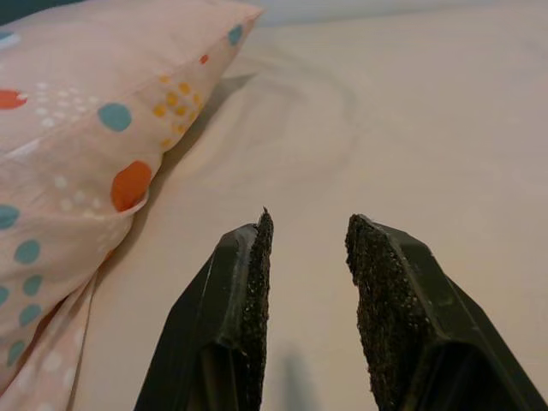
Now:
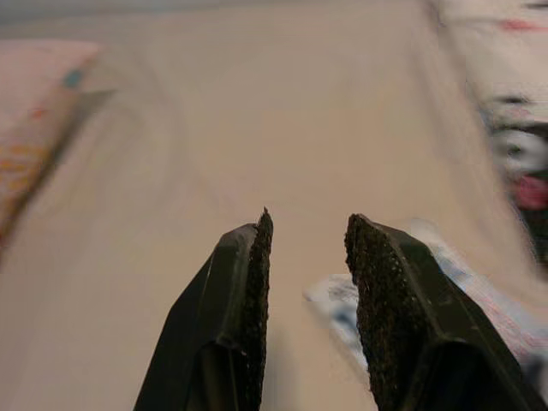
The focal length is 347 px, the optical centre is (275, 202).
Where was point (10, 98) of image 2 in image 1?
[180, 37]
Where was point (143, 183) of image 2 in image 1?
[314, 146]
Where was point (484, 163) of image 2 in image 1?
out of view
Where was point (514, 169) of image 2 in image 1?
out of view
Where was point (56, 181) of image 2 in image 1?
[204, 144]
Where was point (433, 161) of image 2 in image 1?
out of view
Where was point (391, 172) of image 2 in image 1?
out of view
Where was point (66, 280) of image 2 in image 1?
hidden
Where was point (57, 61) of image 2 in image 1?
[222, 16]
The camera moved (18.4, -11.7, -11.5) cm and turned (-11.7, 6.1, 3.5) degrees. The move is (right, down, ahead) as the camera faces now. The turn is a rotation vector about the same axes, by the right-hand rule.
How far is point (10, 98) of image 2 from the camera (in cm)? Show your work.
In image 1: (180, 37)
Lens distortion: small
Corrected for the turn = (180, 37) rotated by (11.7, -6.1, -3.5) degrees = (109, -61)
Shift in y = -61 - 98 = -159 px
Pixels from centre = -61 - 202 = -263 px
Depth = (focal length * move down - pixels from centre * move ahead) / shift = (347 * (-11.7) - (-263) * (-11.5)) / (-159) = (-4059.9 - 3024.5) / (-159) = -7084.4 / (-159) = 44.6 cm
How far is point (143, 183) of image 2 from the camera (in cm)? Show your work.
In image 1: (314, 146)
Lens distortion: small
Corrected for the turn = (314, 146) rotated by (11.7, -6.1, -3.5) degrees = (272, 69)
Shift in x = 272 - 143 = 129 px
Pixels from centre = 272 - 275 = -3 px
Depth = (focal length * move right - pixels from centre * move ahead) / shift = (347 * 18.4 - (-3) * (-11.5)) / 129 = (6384.8 - 34.5) / 129 = 6350.3 / 129 = 49.2 cm
